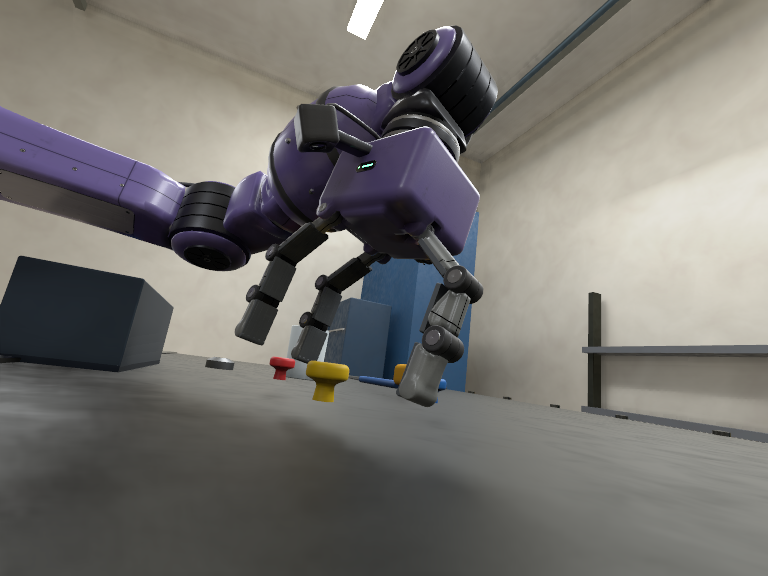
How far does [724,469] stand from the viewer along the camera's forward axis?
0.321 m

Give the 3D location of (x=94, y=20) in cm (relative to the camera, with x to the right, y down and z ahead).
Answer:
(-304.9, -281.7, 389.4)

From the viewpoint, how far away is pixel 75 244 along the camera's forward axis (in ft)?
11.586

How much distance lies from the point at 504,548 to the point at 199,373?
2.099ft

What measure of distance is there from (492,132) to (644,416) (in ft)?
12.686

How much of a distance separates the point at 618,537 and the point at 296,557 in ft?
0.349

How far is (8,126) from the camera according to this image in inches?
14.57

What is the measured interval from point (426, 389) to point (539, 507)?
7.0 cm

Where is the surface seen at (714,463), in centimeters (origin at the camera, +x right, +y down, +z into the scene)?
(31.6, 16.8, 35.4)

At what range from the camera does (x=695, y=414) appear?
2.569 metres

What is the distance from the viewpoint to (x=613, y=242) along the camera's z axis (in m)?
3.415

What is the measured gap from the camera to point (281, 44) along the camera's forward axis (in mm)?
4078

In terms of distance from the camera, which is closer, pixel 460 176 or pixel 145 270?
pixel 460 176

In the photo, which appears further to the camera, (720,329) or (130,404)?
(720,329)

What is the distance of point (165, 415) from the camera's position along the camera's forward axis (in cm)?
22.3

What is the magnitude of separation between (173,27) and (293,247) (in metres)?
5.206

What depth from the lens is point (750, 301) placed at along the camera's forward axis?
2.425 metres

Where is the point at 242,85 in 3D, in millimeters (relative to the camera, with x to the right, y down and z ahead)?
(-1694, -2425, 4428)

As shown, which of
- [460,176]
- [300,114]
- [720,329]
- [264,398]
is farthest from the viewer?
[720,329]

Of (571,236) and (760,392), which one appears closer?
(760,392)

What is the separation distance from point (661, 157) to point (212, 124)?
4.521 metres

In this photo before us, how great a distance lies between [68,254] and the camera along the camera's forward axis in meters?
3.498

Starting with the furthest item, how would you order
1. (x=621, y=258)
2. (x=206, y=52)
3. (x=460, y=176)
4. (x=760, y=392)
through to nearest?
1. (x=206, y=52)
2. (x=621, y=258)
3. (x=760, y=392)
4. (x=460, y=176)
